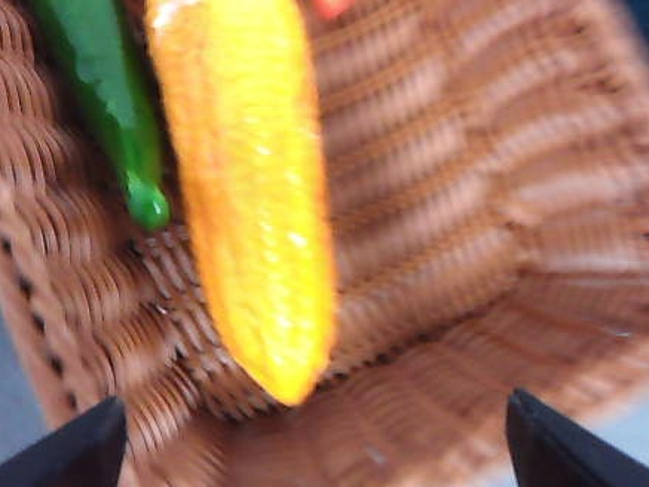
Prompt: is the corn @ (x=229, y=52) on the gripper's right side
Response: no

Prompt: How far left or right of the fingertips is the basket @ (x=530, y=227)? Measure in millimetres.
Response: 76 millimetres right

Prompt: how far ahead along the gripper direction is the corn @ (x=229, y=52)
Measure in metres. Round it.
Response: around 0.10 metres

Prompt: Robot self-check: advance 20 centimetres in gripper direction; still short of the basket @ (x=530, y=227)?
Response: no

